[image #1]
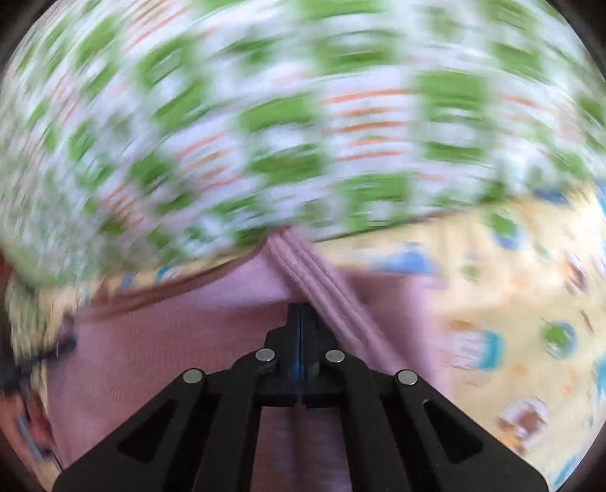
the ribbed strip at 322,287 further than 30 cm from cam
no
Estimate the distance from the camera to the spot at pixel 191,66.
~6.7 cm
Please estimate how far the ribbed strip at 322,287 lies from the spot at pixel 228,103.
~9.5 cm
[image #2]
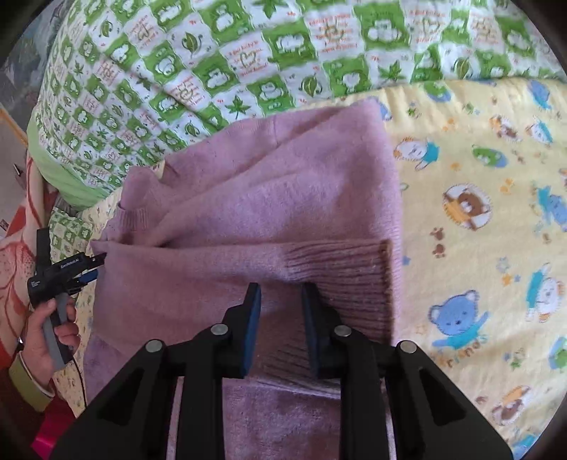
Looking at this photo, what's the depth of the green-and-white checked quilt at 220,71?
~15.7 cm
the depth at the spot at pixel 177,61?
~14.3 cm
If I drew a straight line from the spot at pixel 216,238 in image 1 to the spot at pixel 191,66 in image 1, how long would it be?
~11.1 cm
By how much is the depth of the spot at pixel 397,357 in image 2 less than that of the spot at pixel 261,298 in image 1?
6.2 cm
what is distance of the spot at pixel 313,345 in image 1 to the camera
~8.4 cm
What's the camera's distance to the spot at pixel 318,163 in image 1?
~10.5 cm
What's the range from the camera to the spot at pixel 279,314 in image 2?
~11.4 cm
